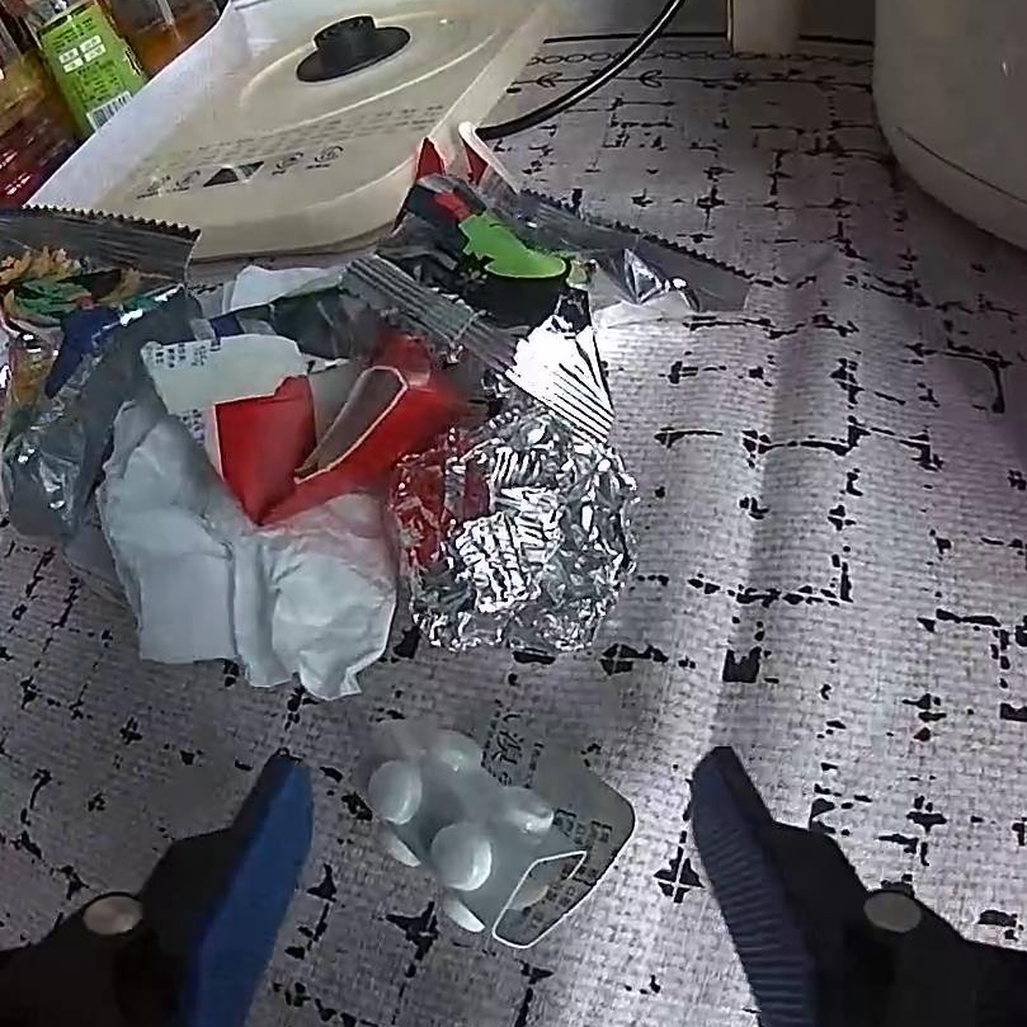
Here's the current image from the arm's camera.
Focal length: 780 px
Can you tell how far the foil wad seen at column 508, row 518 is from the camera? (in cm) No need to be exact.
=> I'd say 14 cm.
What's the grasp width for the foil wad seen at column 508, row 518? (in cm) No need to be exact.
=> That'd be about 4 cm.
